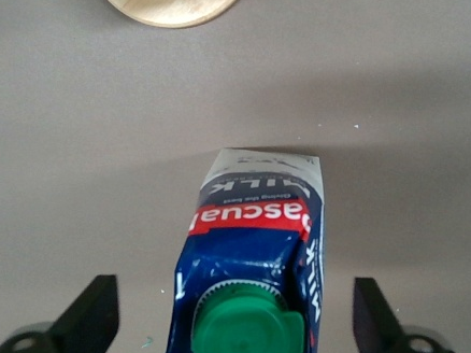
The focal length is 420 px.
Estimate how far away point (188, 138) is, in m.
0.320
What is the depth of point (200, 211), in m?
0.163
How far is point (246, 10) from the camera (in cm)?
30.0
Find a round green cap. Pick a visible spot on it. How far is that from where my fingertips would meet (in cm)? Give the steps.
Where the fingertips would meet: pixel (235, 303), depth ~ 16.4 cm
Round green cap: pixel (247, 340), depth ~ 12.6 cm
Ahead = object depth - fingertip depth = 12.6 - 16.4 = -3.8 cm
Right of the fingertips ~ 0.6 cm
Down from the fingertips ~ -0.3 cm
Straight-line distance = sqrt(ahead**2 + right**2 + down**2) = sqrt((-3.8)**2 + 0.6**2 + (-0.3)**2) = 3.9 cm
